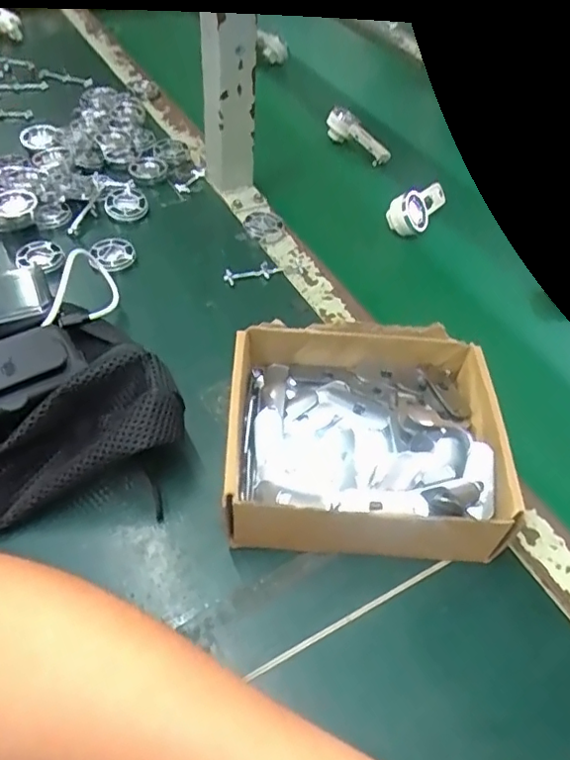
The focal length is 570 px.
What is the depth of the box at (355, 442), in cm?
37.2
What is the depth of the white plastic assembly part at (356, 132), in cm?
69.6
